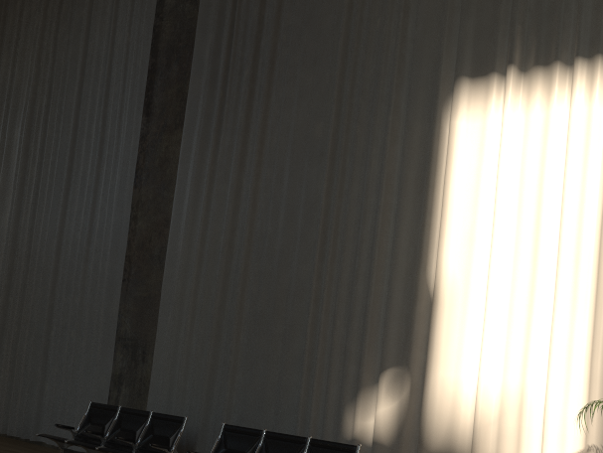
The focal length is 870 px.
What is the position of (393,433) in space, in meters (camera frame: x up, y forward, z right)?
(-2.01, 8.35, 0.90)

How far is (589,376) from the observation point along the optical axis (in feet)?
23.6

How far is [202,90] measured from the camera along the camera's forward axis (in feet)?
37.5

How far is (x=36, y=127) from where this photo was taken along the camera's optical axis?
1405cm

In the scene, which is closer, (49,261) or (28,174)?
(49,261)

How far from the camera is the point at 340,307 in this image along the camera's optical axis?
9115mm

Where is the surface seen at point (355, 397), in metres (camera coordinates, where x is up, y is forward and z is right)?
(-1.74, 8.75, 0.55)

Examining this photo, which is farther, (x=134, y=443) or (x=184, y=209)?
(x=184, y=209)

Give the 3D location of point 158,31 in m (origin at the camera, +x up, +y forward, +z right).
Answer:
(2.72, 12.61, -2.01)

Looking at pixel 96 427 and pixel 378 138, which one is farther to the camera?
pixel 96 427

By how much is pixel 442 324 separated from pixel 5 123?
30.9ft

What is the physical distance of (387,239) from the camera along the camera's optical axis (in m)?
8.96

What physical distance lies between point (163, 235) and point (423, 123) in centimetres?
425

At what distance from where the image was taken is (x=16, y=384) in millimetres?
13014

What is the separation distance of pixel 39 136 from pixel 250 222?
530 cm

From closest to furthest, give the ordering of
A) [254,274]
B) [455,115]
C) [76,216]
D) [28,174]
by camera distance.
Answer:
[455,115] < [254,274] < [76,216] < [28,174]

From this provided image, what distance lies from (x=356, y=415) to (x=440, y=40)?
152 inches

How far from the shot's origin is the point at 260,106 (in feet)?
34.5

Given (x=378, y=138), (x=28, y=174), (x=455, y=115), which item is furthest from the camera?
(x=28, y=174)

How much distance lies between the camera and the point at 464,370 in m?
7.96

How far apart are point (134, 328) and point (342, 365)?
378 centimetres

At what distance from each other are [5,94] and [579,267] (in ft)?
35.6

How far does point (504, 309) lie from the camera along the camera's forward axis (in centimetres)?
790
